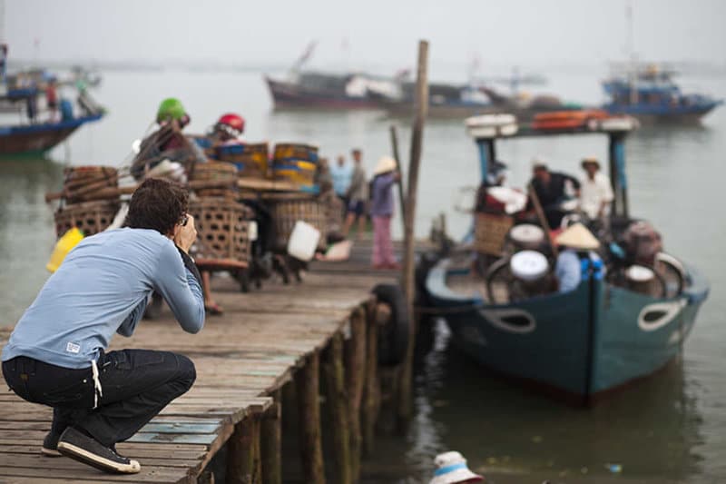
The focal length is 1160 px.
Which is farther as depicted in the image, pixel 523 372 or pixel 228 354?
pixel 523 372

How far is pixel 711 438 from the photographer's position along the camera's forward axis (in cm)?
1261

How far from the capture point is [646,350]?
13.4m

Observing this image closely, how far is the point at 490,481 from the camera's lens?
10914 mm

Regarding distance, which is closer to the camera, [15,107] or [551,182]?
[551,182]

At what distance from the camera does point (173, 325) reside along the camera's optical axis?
30.2ft

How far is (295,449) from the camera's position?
464 inches

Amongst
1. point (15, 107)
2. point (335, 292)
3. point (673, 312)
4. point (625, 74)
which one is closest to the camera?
point (335, 292)

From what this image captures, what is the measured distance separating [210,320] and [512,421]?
4673 mm

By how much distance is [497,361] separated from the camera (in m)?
13.9

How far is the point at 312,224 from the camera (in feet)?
34.8

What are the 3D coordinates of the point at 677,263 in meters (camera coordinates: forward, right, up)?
(13.96, 3.77, -0.26)

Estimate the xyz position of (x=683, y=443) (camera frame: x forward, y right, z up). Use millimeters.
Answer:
(12445, 3431, -2155)

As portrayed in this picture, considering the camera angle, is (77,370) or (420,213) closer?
(77,370)

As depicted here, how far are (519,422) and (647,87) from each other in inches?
2091

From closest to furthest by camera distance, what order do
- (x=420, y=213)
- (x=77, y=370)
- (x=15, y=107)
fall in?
(x=77, y=370) < (x=420, y=213) < (x=15, y=107)

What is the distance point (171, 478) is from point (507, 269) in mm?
8533

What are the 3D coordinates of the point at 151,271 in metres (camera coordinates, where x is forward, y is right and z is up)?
(4.78, -0.87, -0.12)

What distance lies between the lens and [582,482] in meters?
11.1

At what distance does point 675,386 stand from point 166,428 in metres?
9.94

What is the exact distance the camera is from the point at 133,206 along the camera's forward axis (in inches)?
194

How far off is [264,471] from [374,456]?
357 centimetres

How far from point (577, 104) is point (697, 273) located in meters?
59.0
